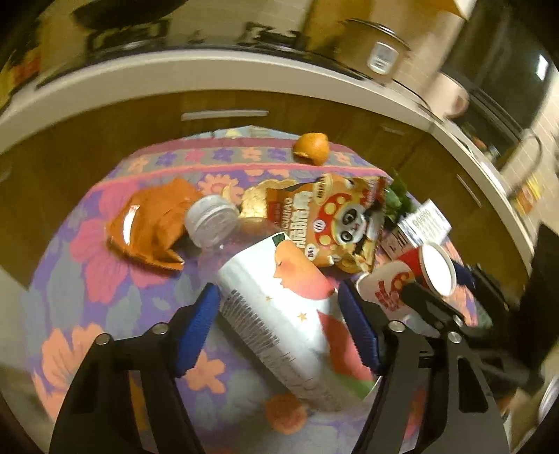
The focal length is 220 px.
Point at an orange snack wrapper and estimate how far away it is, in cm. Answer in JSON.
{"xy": [146, 227], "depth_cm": 15.0}
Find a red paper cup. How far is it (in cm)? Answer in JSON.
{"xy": [432, 267], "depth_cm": 12.5}
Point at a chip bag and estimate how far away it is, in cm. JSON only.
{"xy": [332, 218], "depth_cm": 17.6}
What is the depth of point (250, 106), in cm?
31.1
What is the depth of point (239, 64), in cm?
23.1
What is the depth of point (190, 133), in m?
0.297
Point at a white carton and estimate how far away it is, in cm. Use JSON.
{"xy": [423, 226], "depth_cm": 22.6}
